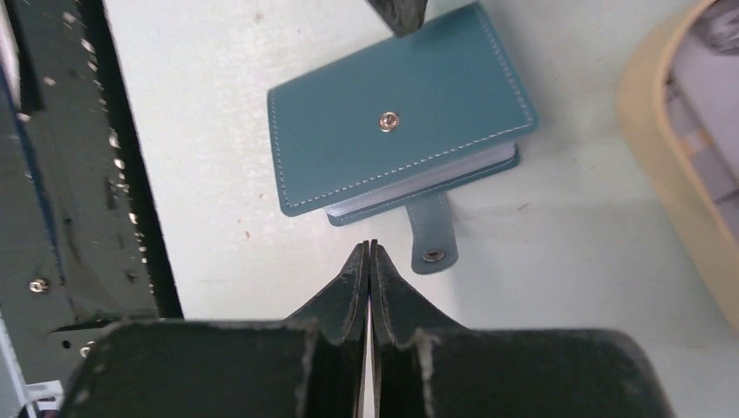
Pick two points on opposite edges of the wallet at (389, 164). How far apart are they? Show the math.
Physical size ≈ 10.5 cm
Edges: (283, 210), (530, 104)
Size in pixels = sqrt((530 - 283)^2 + (210 - 104)^2) = 269 px
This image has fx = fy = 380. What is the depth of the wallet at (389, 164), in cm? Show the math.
Depth = focal length * physical size / size in pixels = 380 * 10.5 / 269 = 14.8 cm
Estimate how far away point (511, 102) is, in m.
0.141
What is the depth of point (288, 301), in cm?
22.4
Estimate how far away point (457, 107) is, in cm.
14.5
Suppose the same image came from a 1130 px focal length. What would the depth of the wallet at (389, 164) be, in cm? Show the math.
Depth = focal length * physical size / size in pixels = 1130 * 10.5 / 269 = 44.1 cm
